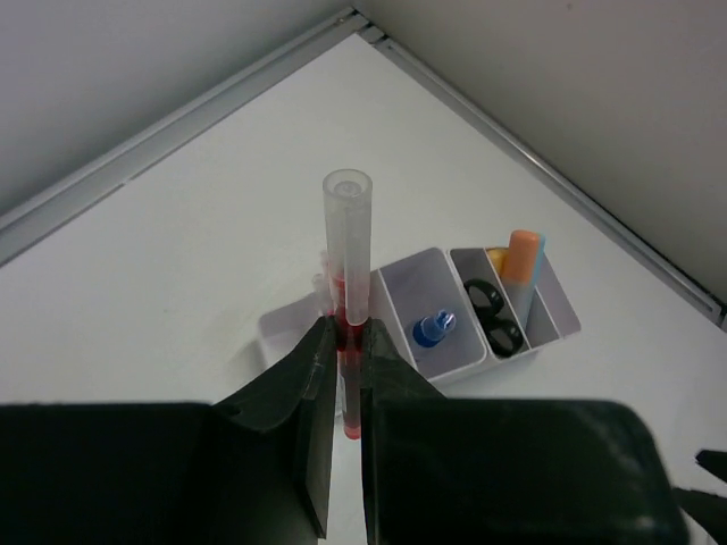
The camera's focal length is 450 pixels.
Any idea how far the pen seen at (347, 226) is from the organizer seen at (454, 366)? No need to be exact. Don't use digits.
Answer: twenty-five centimetres
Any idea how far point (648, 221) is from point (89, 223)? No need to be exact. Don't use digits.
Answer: seventy centimetres
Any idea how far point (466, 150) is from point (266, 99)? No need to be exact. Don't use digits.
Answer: twenty-five centimetres
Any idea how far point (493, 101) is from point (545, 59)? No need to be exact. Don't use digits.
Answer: ten centimetres
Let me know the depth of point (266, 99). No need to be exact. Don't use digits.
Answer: fifty-two centimetres
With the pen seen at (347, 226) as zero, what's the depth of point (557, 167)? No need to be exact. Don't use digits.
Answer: fifty-five centimetres
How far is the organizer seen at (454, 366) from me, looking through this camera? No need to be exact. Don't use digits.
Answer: thirty-three centimetres
